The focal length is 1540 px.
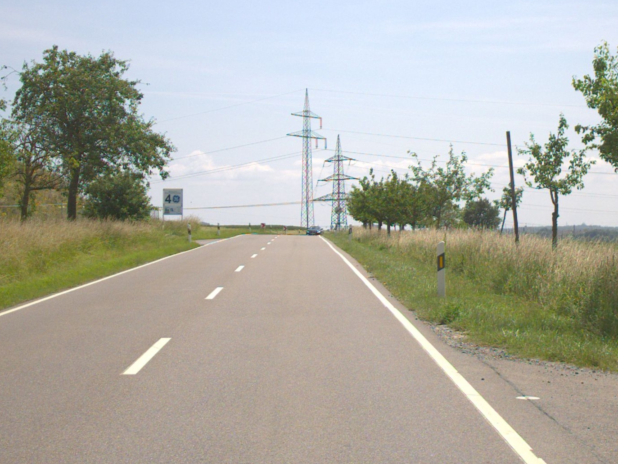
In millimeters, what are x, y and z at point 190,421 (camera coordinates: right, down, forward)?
(-869, 1385, 11328)

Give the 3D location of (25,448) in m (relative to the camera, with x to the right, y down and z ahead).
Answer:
(-1.83, 1.39, 9.99)

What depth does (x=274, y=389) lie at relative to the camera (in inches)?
520

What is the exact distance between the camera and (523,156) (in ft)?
120

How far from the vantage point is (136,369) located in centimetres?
1490

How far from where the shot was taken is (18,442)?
10195mm

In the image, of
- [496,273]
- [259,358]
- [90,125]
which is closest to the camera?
[259,358]

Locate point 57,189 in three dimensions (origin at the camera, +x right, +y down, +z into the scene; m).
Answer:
(-8.34, -1.38, 51.19)

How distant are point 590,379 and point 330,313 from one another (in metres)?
8.45

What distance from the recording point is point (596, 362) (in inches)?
638

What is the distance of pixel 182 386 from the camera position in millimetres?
13493

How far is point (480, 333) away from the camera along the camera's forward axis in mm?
19577

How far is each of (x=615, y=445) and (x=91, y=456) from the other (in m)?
3.46

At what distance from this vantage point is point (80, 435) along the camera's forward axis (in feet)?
34.6

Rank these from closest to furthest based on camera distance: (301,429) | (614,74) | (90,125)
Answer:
(301,429)
(614,74)
(90,125)

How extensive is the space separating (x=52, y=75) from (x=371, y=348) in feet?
147

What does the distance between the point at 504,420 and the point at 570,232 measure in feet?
67.1

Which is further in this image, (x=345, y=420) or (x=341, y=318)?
(x=341, y=318)

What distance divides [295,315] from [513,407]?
10.2 metres

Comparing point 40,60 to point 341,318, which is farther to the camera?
point 40,60

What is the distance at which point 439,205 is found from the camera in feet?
240

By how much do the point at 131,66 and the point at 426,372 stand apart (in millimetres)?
49161
